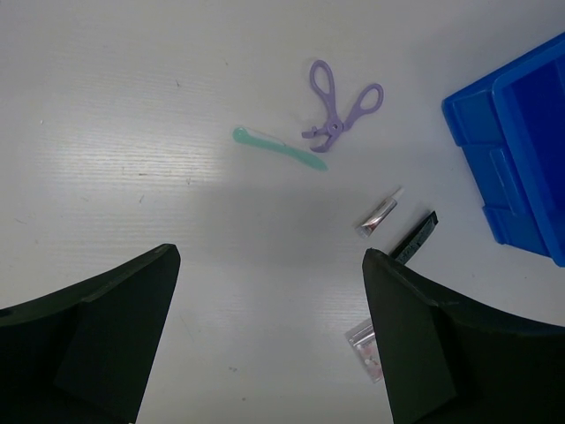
- In this image, which is closer: the surface at (x=272, y=374) or the surface at (x=22, y=221)?
- The surface at (x=22, y=221)
- Guess how far the surface at (x=364, y=88) is from the lens. Measure in inches.
- Approx. 14.5 inches
- How much more distant from the viewpoint is the surface at (x=312, y=241) than the surface at (x=416, y=406), in inches?
- Approx. 11.4 inches
- How far apart, point to point, are the surface at (x=416, y=406) and the surface at (x=312, y=241), in inches?
- Approx. 11.4 inches
- depth of the surface at (x=287, y=360)
Measure in inches.
- Approx. 15.7 inches
